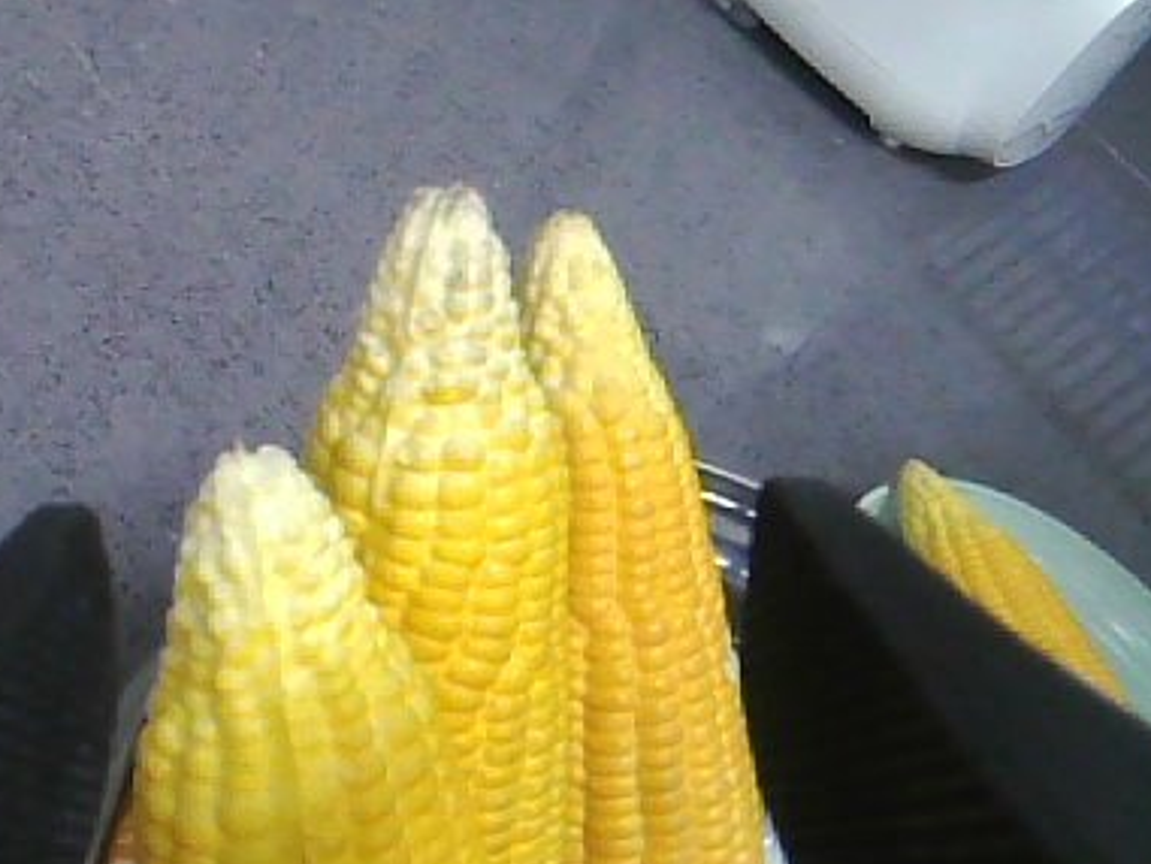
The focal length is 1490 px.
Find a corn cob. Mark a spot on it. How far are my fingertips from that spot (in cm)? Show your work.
Where the fingertips would meet: pixel (432, 596), depth ≈ 12.0 cm
Corn cob: pixel (312, 856), depth ≈ 17.4 cm
Forward = object depth - fingertip depth = 17.4 - 12.0 = 5.4 cm
Right of the fingertips ≈ -1.4 cm
Down from the fingertips ≈ 4.3 cm
Straight-line distance = sqrt(forward^2 + right^2 + down^2) = sqrt(5.4^2 + (-1.4)^2 + 4.3^2) = 7.0 cm
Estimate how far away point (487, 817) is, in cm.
22.5
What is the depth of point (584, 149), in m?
0.668
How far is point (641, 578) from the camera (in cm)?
26.2
